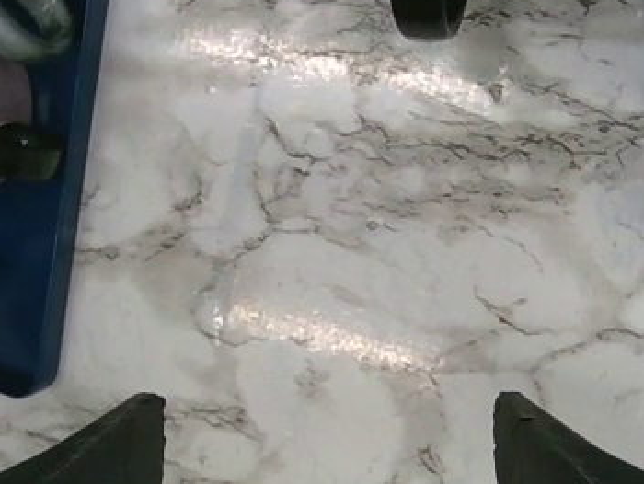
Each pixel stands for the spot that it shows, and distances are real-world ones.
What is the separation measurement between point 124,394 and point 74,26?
0.547 ft

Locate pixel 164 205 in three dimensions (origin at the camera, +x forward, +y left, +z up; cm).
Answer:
(32.8, 7.0, 1.6)

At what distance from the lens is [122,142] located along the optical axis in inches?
13.07

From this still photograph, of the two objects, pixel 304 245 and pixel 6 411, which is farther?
pixel 6 411

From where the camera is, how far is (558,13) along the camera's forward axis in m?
0.266

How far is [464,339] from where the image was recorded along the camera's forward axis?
0.289 m

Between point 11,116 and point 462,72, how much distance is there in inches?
7.78

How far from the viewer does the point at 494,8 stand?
10.78 inches

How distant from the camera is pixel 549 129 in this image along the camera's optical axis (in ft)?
0.889

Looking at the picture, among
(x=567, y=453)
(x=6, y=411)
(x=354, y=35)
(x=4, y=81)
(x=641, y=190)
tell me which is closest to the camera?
(x=567, y=453)

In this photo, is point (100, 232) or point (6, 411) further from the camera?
point (6, 411)

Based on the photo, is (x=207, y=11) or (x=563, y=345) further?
(x=207, y=11)

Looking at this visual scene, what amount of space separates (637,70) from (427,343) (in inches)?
5.07

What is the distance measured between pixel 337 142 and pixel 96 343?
0.153m

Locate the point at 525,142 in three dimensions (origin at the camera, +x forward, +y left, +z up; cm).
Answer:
(27.4, -7.7, 3.7)

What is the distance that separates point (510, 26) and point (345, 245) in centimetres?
10.5

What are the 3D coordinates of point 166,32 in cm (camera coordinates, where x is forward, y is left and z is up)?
(31.9, 6.5, 8.8)

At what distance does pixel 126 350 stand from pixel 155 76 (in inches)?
4.95

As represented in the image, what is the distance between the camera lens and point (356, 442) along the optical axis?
0.309 metres

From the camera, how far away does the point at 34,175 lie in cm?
30.9

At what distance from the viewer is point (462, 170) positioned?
0.283m

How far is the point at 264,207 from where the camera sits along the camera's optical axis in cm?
31.2

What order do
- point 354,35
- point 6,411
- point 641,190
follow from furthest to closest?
point 6,411
point 354,35
point 641,190
